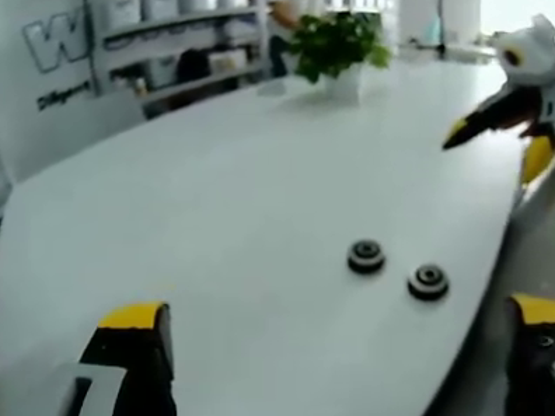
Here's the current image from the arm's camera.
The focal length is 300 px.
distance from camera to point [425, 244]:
33.7 cm
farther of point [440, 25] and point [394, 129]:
point [440, 25]
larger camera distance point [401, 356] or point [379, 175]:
point [379, 175]
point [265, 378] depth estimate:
23.8 cm
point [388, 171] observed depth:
49.8 cm
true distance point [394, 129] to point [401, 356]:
56.7 cm
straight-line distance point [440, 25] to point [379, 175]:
204.8 cm
